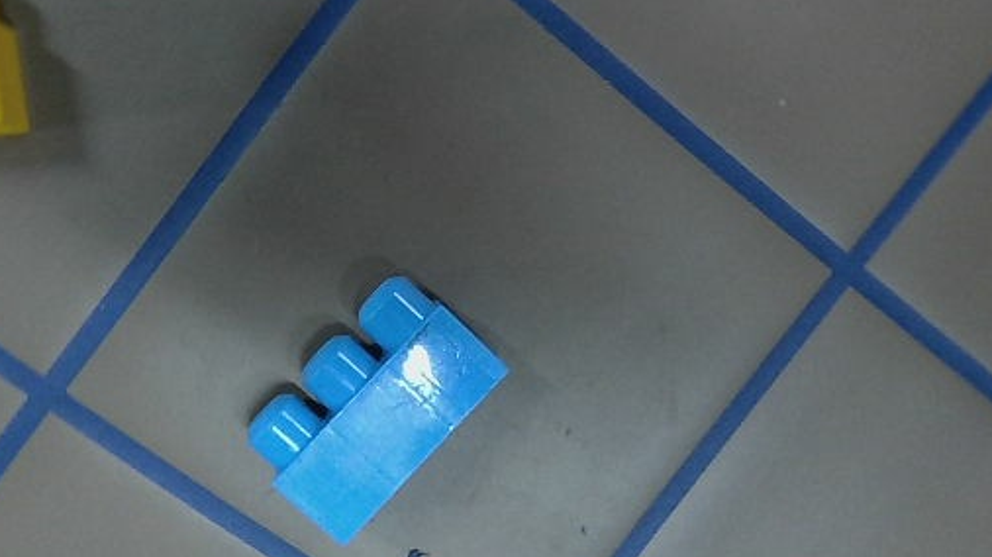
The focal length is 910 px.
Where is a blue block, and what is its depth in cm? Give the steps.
Pixel: (349, 450)
Edge pixels: (286, 496), (455, 318)
Apparent span = √((455 - 286)² + (496 - 318)²) = 245 px
Real span ≈ 9.4 cm
Distance from the camera = focal length × real span / apparent span = 910 × 9.4 / 245 = 34.9 cm
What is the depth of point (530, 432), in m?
0.39
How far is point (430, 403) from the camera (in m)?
0.35
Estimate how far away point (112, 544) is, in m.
0.38
